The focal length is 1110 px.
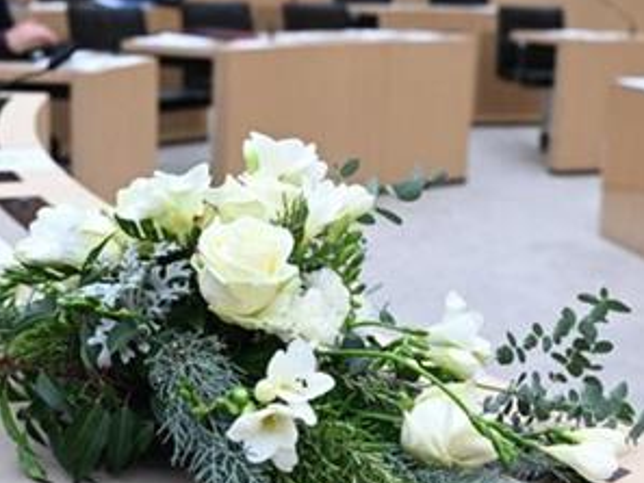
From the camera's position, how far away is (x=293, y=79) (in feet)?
17.6

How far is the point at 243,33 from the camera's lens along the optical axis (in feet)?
19.2

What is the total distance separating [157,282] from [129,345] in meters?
0.06

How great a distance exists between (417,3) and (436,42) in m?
2.83

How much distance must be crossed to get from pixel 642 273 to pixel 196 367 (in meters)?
4.00

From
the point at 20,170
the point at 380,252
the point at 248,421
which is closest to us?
the point at 248,421

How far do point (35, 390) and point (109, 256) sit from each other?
5.5 inches

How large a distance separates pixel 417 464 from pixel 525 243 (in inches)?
161

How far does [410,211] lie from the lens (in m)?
5.41

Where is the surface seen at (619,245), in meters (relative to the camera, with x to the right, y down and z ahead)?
(1.36, 0.02, 5.07)

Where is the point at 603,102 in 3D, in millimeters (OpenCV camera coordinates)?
(1696, -836, 6601)

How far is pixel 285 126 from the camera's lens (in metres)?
5.36

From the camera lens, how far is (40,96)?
3568 millimetres

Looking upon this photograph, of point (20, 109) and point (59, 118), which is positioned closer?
point (20, 109)

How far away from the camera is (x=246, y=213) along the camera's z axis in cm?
100

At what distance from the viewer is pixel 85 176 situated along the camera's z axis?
4266 millimetres

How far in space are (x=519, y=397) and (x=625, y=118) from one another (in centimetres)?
408

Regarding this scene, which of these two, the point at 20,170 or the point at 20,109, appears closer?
the point at 20,170

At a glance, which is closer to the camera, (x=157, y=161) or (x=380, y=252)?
(x=380, y=252)

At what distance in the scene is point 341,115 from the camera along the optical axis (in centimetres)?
562

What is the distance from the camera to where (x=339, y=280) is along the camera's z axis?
1020 mm

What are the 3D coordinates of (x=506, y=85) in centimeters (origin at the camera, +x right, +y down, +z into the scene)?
(137, -116, 816)

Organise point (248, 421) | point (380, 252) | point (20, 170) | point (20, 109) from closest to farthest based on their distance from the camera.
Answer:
point (248, 421)
point (20, 170)
point (20, 109)
point (380, 252)
